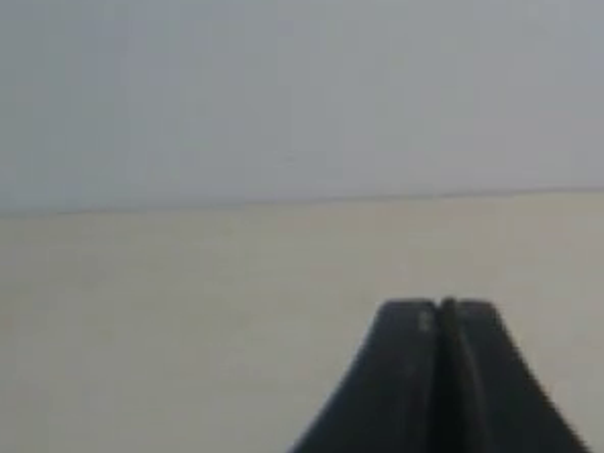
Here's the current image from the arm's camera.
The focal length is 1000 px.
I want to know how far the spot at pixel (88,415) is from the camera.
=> 52.7 centimetres
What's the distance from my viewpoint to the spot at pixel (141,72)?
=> 67.1 centimetres
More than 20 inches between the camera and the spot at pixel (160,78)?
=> yep
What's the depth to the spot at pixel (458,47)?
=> 65.6 centimetres
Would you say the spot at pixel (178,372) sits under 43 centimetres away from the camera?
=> nope
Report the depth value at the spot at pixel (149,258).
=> 66.5 centimetres
